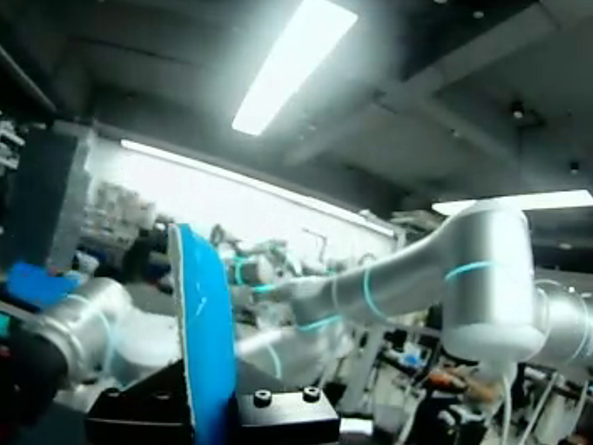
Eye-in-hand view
- Find the distance between the point at (454, 160) and the camera. Use meters. Leave out the unit.
= 3.79
- what is distance between the point at (409, 71) and the point at (269, 91)
Use meters. Leave out the unit.
= 1.07
- In terms of distance from the camera, does the point at (69, 157) exceed the point at (429, 68)?
= nope
- what depth is the point at (36, 361) at
Use meters. Leave out the unit.
= 0.25
- Would you say the point at (116, 356) or the point at (269, 91) is farther from the camera?
= point at (269, 91)
